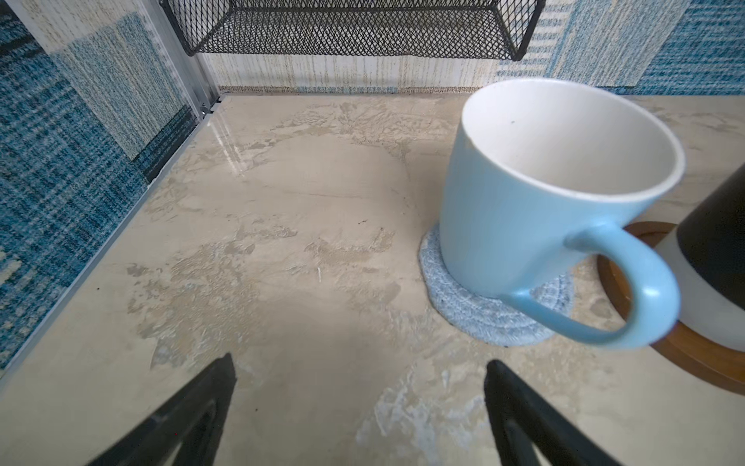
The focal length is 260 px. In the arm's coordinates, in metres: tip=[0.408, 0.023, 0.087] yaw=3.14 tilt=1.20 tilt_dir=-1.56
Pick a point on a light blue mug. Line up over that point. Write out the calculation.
Light blue mug: pixel (556, 193)
Going straight down, the gripper lands at: (361, 411)
Offset right in the image: about 0.071 m
Offset up in the image: about 0.042 m
Image right, in the arm's axes = (cos(yaw), sin(yaw)) = (cos(3.14), sin(3.14)) = (-1.000, 0.002)
Image up, in the arm's axes = (-sin(yaw), cos(yaw)) = (-0.002, -1.000)
Move = offset right * image right + offset up * image up = 0.071 * (-1.000, 0.002) + 0.042 * (-0.002, -1.000) = (-0.071, -0.042) m
Target = tip + move = (0.408, 0.023) + (-0.071, -0.042) = (0.337, -0.019) m
Distance to move = sqrt((-0.071)^2 + (-0.042)^2) = 0.082 m
Already lined up (within 0.02 m)? 0.082 >= 0.02, so no
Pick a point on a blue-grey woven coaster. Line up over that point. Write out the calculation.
Blue-grey woven coaster: pixel (455, 307)
Going straight down, the gripper lands at: (361, 411)
Offset right in the image: about 0.065 m
Offset up in the image: about 0.052 m
Image right, in the arm's axes = (cos(yaw), sin(yaw)) = (cos(3.14), sin(3.14)) = (-1.000, 0.002)
Image up, in the arm's axes = (-sin(yaw), cos(yaw)) = (-0.002, -1.000)
Move = offset right * image right + offset up * image up = 0.065 * (-1.000, 0.002) + 0.052 * (-0.002, -1.000) = (-0.065, -0.052) m
Target = tip + move = (0.408, 0.023) + (-0.065, -0.052) = (0.343, -0.029) m
Distance to move = sqrt((-0.065)^2 + (-0.052)^2) = 0.083 m
Already lined up (within 0.02 m)? 0.083 >= 0.02, so no
